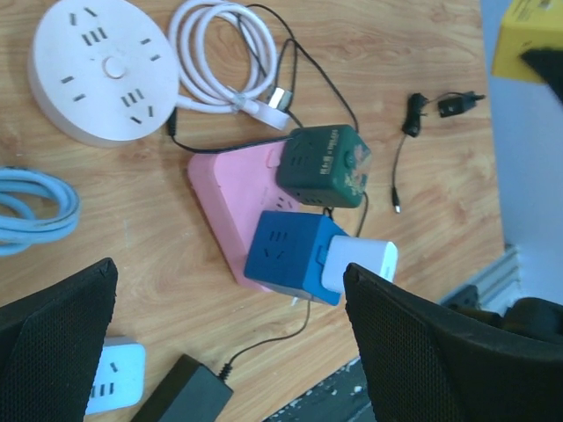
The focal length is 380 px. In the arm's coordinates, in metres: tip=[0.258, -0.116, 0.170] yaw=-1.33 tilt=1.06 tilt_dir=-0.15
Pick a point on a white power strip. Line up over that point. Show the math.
White power strip: pixel (117, 389)
Spot straight below the gripper: (107, 249)
Error right in the picture ≈ 0.004 m
Error up in the picture ≈ -0.096 m
Picture right, in the arm's axes = (cos(yaw), sin(yaw)) = (cos(-1.33), sin(-1.33)) = (0.238, -0.971)
Picture up, in the arm's axes = (-sin(yaw), cos(yaw)) = (0.971, 0.238)
Move = error right × picture right + error up × picture up = 0.004 × (0.238, -0.971) + (-0.096) × (0.971, 0.238) = (-0.092, -0.027) m
Goal = tip + move = (0.258, -0.116) + (-0.092, -0.027) = (0.166, -0.143) m
Length of the move = √((-0.092)² + (-0.027)²) = 0.096 m
Lined up before moving (within 0.02 m)? 0.096 ≥ 0.02, so no
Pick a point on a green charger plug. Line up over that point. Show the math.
Green charger plug: pixel (325, 160)
Spot straight below the gripper: (107, 249)
Error right in the picture ≈ 0.144 m
Error up in the picture ≈ 0.073 m
Picture right, in the arm's axes = (cos(yaw), sin(yaw)) = (cos(-1.33), sin(-1.33)) = (0.238, -0.971)
Picture up, in the arm's axes = (-sin(yaw), cos(yaw)) = (0.971, 0.238)
Move = error right × picture right + error up × picture up = 0.144 × (0.238, -0.971) + 0.073 × (0.971, 0.238) = (0.105, -0.122) m
Goal = tip + move = (0.258, -0.116) + (0.105, -0.122) = (0.363, -0.238) m
Length of the move = √(0.105² + (-0.122)²) = 0.161 m
Lined up before moving (within 0.02 m)? 0.161 ≥ 0.02, so no
